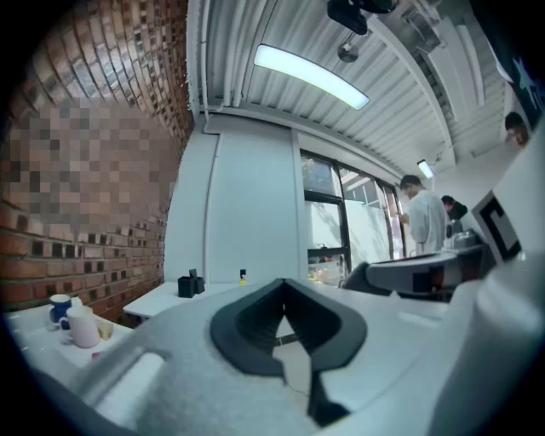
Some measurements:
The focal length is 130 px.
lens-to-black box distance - 64.3 centimetres
